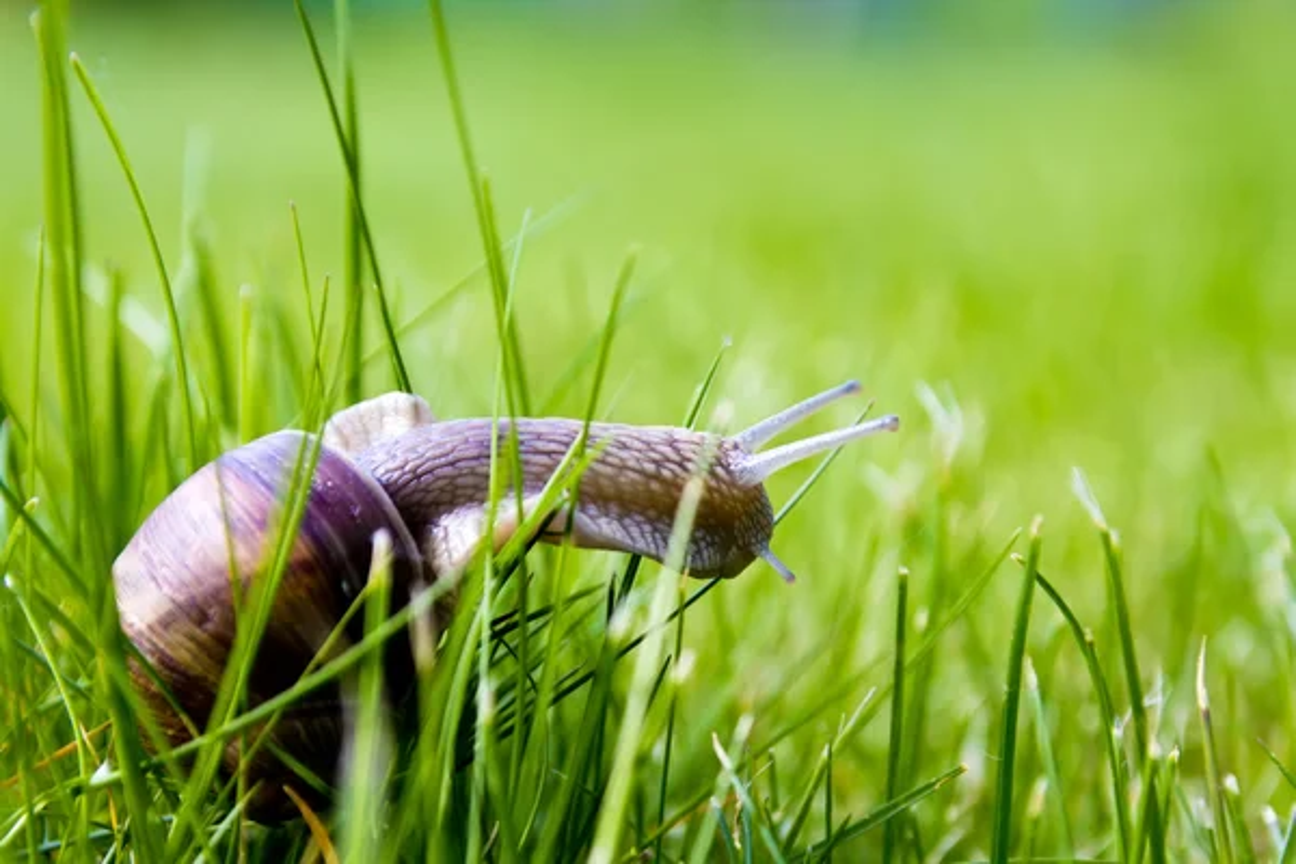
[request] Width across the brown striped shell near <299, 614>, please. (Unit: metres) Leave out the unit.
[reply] 0.036
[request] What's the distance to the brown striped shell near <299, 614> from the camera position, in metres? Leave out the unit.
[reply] 0.211
